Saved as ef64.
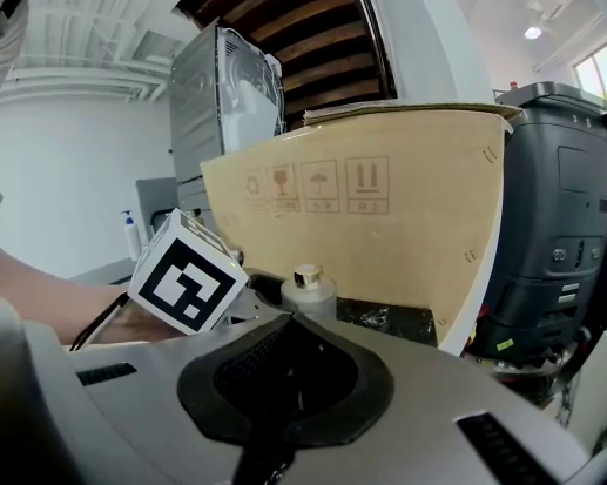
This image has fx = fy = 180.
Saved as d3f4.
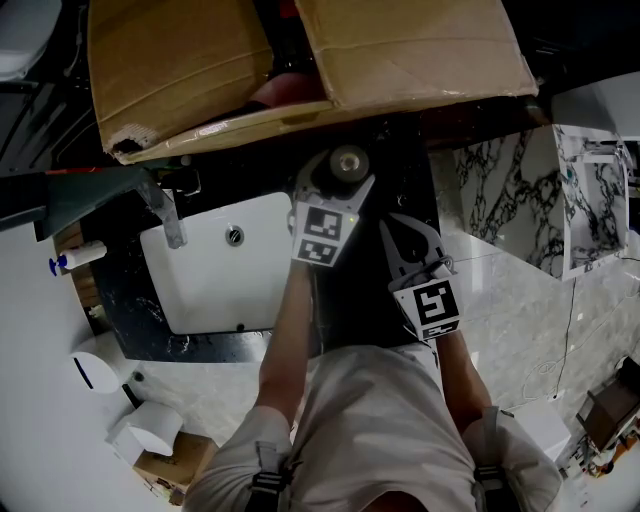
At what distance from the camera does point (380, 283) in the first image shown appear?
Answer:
25.6 centimetres
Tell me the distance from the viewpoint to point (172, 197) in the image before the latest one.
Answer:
183.2 centimetres
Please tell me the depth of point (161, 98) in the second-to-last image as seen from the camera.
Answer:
153.0 centimetres
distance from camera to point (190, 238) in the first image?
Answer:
10.2 centimetres
